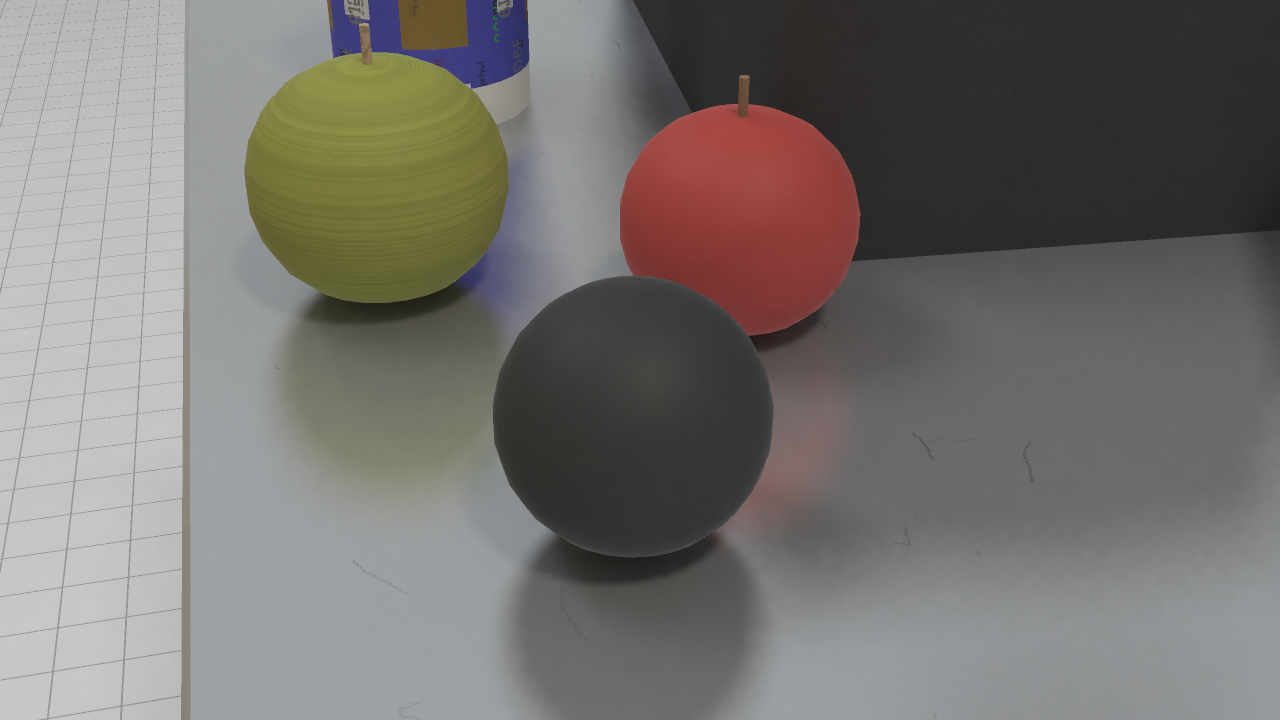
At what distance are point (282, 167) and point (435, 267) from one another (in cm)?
4.5

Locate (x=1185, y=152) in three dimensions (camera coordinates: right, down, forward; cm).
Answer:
(15.6, -5.9, 42.5)

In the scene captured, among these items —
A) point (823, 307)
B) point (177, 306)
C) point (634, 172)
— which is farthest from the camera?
point (177, 306)

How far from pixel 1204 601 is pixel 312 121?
0.23 meters

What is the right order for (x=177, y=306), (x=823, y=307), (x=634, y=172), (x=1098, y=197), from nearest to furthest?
(x=634, y=172) → (x=823, y=307) → (x=1098, y=197) → (x=177, y=306)

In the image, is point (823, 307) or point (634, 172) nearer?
point (634, 172)

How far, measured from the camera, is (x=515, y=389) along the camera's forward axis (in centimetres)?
28.6

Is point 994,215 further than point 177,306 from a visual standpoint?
No

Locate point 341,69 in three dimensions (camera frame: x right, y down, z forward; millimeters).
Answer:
(-76, -74, 377)

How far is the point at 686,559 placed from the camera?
307mm

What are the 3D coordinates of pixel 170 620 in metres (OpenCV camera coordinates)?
(-0.412, 0.229, 1.306)

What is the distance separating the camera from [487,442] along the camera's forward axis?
34.5 cm

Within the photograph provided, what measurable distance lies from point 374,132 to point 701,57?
16.8cm

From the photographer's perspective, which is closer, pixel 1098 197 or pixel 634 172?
pixel 634 172

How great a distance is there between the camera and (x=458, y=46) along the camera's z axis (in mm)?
494

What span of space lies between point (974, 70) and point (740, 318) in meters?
0.10

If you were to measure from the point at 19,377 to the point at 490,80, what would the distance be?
4.348 ft

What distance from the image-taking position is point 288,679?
10.88 inches

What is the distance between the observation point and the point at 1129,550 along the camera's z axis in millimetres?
310

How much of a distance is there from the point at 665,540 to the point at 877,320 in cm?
13.1

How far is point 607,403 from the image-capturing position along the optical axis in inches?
10.79

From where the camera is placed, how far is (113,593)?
4.390 feet

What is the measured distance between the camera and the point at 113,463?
1.51m
